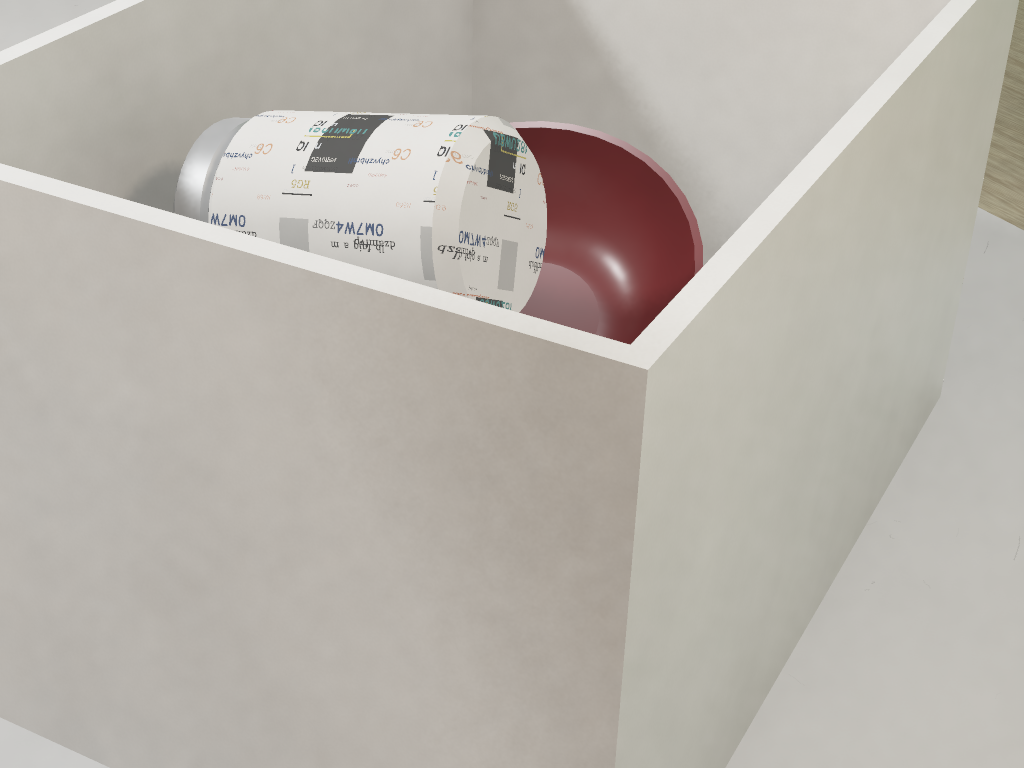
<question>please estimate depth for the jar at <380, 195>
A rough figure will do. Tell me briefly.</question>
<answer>Around 20in.</answer>
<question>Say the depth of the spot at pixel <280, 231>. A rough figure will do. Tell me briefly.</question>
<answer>I'd estimate 21in.</answer>
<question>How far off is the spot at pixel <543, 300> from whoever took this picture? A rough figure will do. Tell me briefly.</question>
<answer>It's roughly 25in from the lens.</answer>
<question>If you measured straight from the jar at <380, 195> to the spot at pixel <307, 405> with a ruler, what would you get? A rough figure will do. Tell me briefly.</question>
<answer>My estimate is 4in.</answer>
